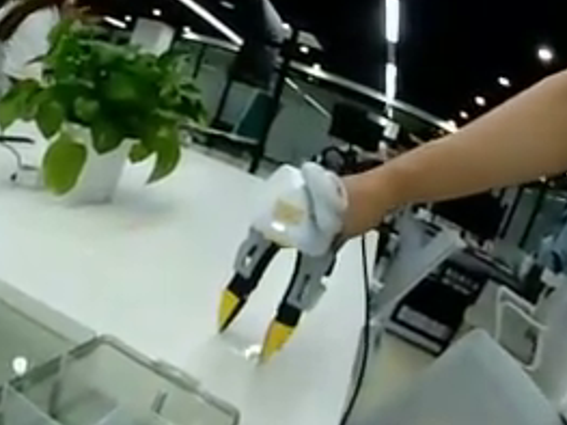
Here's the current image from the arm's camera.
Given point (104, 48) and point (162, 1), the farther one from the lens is point (162, 1).
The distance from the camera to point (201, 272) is 0.627 m.
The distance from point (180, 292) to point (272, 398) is 0.196 m.
